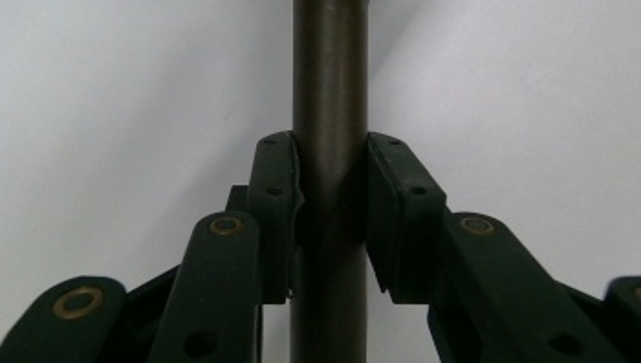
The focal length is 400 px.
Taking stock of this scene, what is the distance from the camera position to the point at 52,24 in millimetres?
123

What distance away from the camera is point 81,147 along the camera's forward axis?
0.411ft

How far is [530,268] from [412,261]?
20mm

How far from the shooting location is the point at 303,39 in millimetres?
84

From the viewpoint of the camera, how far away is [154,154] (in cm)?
12.7

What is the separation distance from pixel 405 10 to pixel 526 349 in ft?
0.37

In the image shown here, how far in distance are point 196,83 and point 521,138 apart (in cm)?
11.0

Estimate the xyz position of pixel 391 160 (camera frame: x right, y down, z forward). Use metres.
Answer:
(0.015, -0.005, 0.086)

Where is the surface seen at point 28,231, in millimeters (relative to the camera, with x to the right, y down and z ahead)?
(-96, 17, 125)

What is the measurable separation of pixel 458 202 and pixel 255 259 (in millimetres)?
92

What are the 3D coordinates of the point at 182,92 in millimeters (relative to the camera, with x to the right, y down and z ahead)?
(-45, -29, 127)

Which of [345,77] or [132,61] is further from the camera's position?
[132,61]

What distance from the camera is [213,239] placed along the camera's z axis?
6.7 cm

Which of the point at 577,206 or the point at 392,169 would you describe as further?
the point at 577,206

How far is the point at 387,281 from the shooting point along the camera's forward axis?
8.1cm

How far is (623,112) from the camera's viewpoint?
0.455 feet

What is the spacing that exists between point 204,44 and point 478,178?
102mm

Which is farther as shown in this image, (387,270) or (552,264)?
(552,264)

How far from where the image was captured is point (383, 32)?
0.13m

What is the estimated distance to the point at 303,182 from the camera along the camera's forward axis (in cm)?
8.9

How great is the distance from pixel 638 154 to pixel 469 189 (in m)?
0.06
